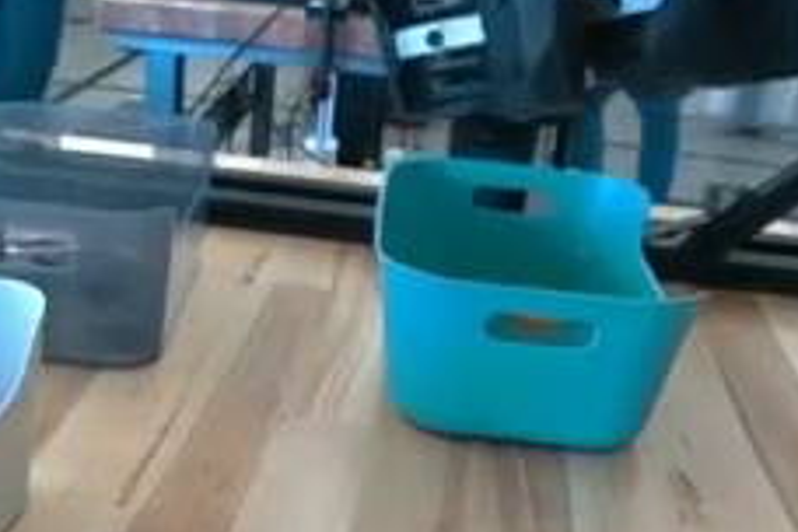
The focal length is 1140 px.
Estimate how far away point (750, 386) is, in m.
0.599
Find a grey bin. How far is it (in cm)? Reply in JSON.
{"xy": [99, 218], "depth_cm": 51.4}
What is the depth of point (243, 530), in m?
0.441
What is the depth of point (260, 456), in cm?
49.3
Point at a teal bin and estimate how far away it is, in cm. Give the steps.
Location: (533, 327)
Endpoints: (384, 288), (689, 324)
Size in the image = sqrt((689 - 384)^2 + (324 - 288)^2) = 307 px
Actual size ≈ 13.0 cm
Distance from the camera = focal length * actual size / size in the image = 1140 * 13.0 / 307 = 48.3 cm
